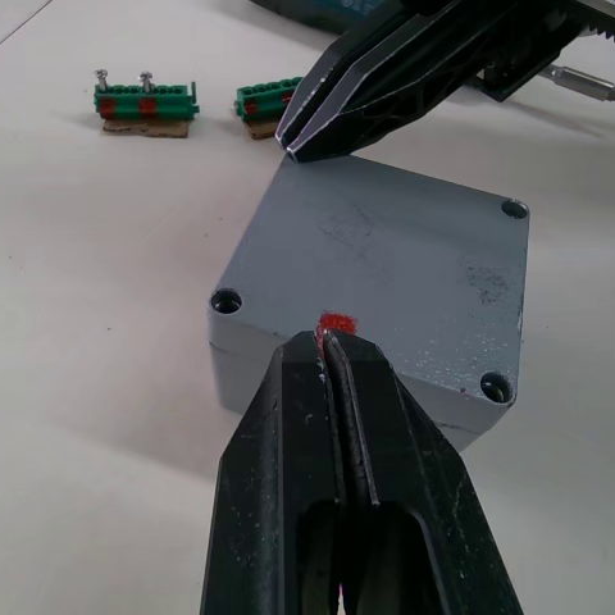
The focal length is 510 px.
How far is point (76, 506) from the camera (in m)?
0.149
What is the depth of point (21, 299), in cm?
19.0
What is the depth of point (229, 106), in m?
0.261
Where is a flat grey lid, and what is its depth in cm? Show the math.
Pixel: (387, 256)
Endpoints: (248, 230), (522, 305)
Size in pixels = sqrt((522 - 248)^2 + (305 - 230)^2) = 284 px
Actual size ≈ 7.5 cm
Distance = focal length * actual size / size in pixels = 510 * 7.5 / 284 = 13.5 cm
